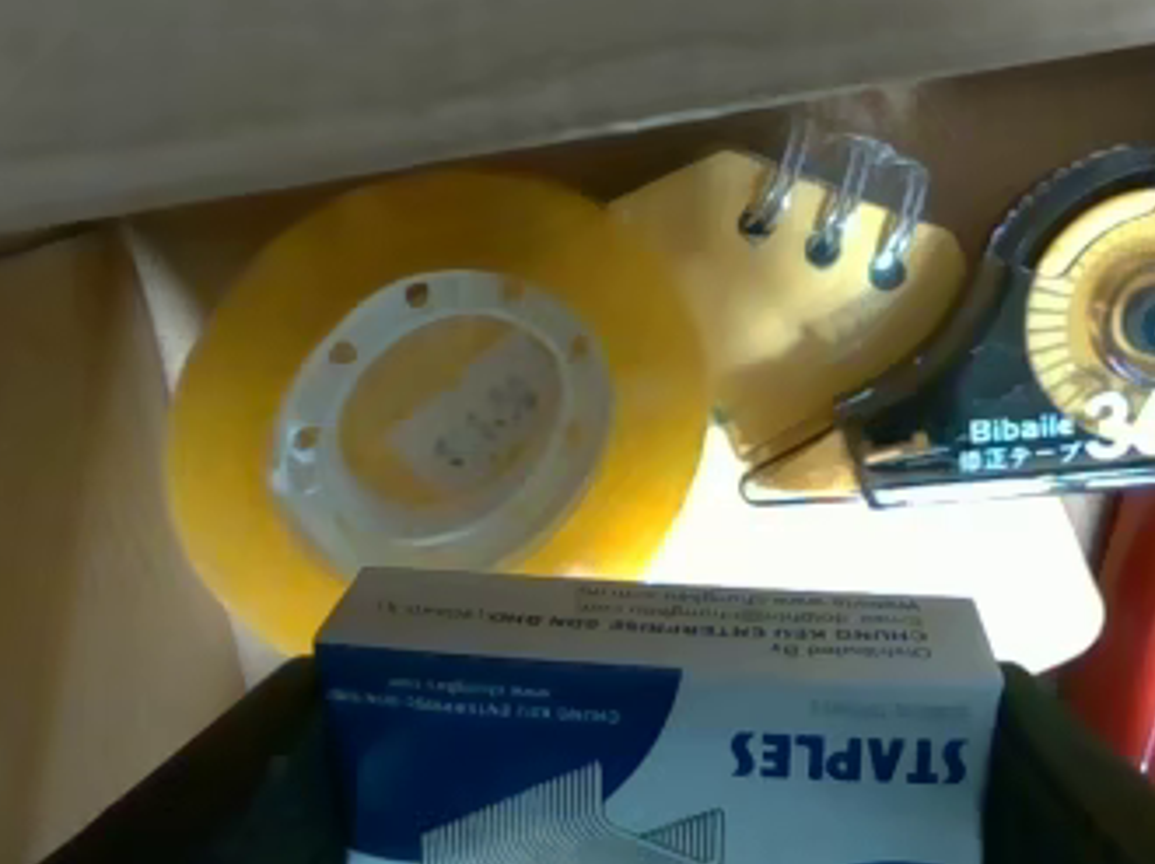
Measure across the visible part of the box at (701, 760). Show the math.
Real span ≈ 4.7 cm
Opposite edges: (337, 760), (985, 760)
Apparent span = 985 - 337 = 648 px
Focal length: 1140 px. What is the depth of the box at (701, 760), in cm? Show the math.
Depth = focal length · real span / apparent span = 1140 · 4.7 / 648 = 8.3 cm
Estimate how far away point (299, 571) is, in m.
0.132
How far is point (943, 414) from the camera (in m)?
0.132
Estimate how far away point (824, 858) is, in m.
0.082
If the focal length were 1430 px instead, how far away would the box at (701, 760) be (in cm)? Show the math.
Depth = focal length · real span / apparent span = 1430 · 4.7 / 648 = 10.4 cm
